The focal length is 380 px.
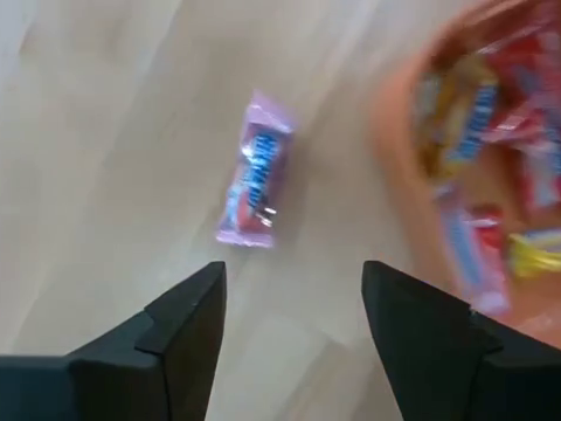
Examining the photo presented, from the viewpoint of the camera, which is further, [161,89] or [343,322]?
[343,322]

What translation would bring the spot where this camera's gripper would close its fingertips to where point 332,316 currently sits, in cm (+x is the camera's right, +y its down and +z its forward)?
(1.8, 2.9, 6.7)

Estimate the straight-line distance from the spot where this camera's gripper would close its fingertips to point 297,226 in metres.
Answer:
0.057

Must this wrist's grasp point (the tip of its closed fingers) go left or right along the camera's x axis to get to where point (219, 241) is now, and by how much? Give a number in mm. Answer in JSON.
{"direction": "left", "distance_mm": 32}

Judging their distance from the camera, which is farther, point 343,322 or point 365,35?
point 343,322

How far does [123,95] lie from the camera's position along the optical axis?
146mm

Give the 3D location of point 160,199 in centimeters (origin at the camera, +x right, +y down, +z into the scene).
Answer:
(-5.0, -0.5, 15.7)

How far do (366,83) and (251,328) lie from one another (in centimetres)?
11.7

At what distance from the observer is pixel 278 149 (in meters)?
0.150

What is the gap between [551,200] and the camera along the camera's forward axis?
0.512 ft

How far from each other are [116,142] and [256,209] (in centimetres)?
6.3

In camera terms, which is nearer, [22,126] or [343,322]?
[22,126]

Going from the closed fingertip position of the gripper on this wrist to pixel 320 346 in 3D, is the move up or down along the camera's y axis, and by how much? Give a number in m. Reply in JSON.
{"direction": "down", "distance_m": 0.045}

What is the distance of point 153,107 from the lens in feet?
0.487

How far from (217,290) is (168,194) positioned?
79mm

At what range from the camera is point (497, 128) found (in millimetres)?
146

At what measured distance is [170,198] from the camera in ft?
0.515

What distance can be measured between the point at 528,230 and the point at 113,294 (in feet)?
0.593

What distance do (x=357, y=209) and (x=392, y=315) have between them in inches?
3.22

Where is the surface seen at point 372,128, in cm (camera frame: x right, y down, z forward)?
(3.8, -3.4, 15.9)

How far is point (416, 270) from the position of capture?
17.5cm

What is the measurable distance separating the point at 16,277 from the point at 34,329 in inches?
0.99

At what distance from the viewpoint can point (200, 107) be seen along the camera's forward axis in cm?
15.0

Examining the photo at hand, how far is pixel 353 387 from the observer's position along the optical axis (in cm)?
18.7

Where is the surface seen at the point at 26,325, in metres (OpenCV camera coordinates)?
(-0.114, 0.052, 0.163)
